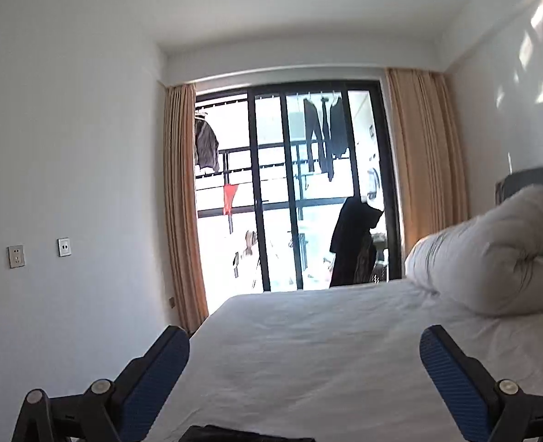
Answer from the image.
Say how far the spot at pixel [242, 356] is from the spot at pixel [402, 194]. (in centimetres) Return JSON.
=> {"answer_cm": 222}
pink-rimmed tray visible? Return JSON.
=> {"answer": false}
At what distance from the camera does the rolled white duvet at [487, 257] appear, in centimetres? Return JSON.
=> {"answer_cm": 71}
